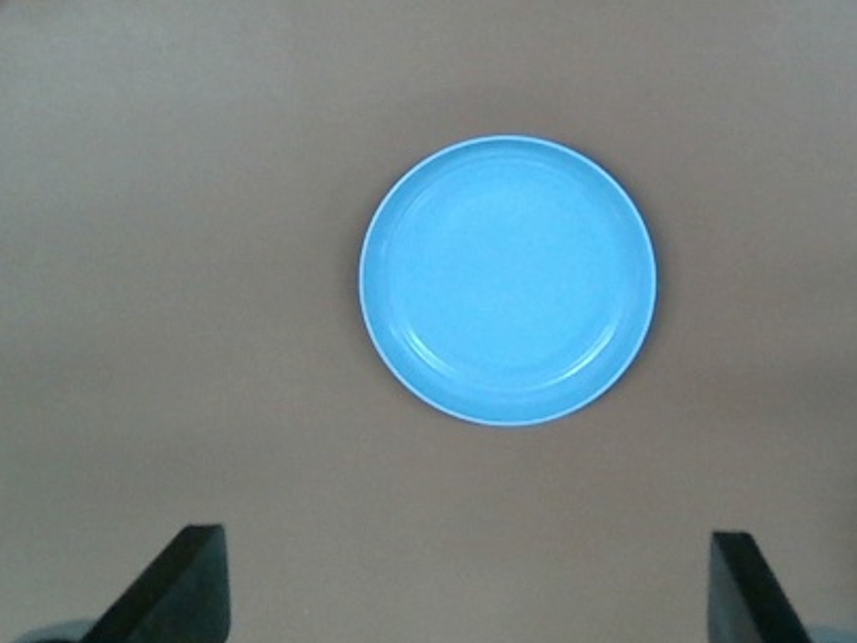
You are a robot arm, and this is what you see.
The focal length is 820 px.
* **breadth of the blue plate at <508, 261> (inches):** 7.7
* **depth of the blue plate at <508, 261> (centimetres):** 55.8
